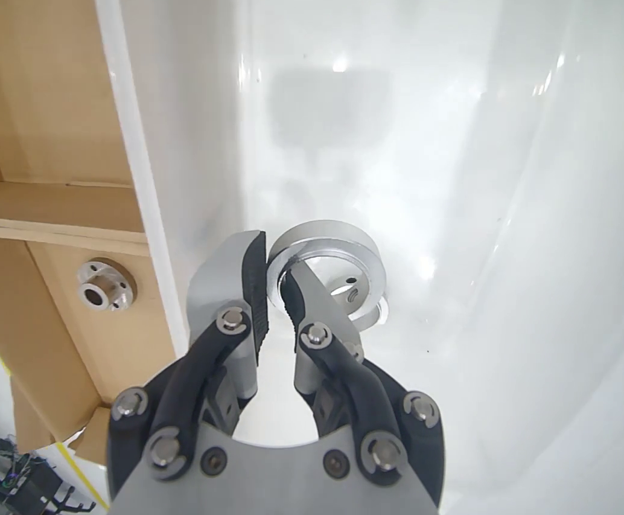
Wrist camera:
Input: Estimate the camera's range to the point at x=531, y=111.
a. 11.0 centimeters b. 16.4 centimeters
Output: b
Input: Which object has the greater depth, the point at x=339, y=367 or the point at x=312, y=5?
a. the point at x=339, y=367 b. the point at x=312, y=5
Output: b
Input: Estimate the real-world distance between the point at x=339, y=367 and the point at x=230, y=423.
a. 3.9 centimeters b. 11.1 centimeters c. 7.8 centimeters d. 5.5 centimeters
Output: a
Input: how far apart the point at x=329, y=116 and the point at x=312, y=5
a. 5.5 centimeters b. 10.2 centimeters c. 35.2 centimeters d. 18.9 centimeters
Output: a
